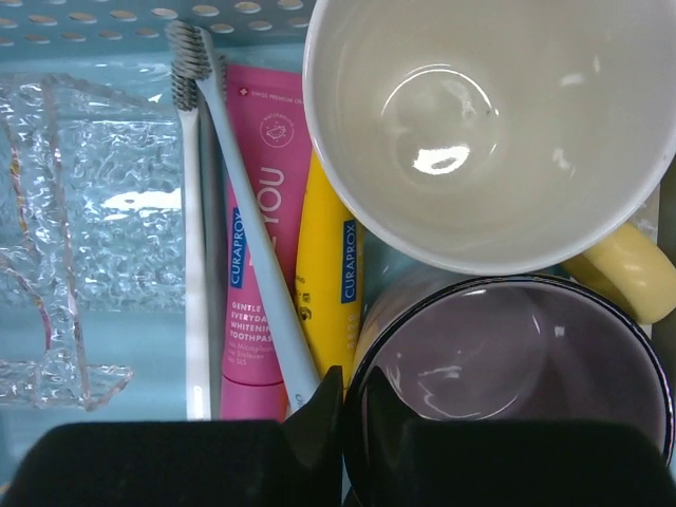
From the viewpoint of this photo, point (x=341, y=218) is 169 mm away.
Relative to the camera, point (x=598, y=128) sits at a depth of 112 mm.
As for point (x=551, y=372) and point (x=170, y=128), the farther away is point (x=170, y=128).
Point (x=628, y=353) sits 116 mm from the camera.
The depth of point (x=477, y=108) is 181 mm.
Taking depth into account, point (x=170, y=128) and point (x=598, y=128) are 169 mm apart.
